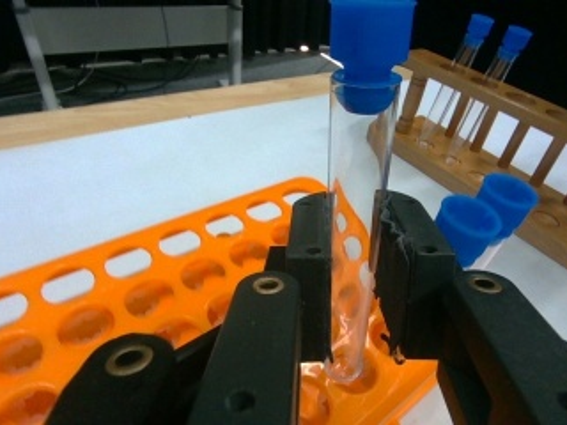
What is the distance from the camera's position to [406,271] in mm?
73

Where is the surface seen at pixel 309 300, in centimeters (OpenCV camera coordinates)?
(0.5, 1.8, 8.0)

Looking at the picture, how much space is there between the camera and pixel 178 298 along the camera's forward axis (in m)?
0.153

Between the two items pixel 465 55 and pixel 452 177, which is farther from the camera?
pixel 452 177

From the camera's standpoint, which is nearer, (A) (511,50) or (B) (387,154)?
(B) (387,154)

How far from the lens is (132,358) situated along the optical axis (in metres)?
0.063

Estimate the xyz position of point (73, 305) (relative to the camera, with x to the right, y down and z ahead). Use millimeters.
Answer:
(-77, 34, 148)

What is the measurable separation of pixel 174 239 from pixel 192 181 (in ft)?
0.212

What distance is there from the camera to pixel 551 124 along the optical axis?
23.5cm

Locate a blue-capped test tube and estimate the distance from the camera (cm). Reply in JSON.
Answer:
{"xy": [358, 204], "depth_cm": 7.7}

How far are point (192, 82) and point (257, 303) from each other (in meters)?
2.039

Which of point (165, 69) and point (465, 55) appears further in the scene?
point (165, 69)

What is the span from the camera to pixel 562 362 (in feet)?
0.163

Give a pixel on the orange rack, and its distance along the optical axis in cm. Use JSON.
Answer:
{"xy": [119, 284], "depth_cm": 15.7}

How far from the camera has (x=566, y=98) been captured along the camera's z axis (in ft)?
2.675

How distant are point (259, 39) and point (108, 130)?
2.114 m

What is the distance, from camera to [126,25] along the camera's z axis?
149.9 cm

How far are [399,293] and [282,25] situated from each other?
97.96 inches

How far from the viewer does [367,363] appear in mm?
138
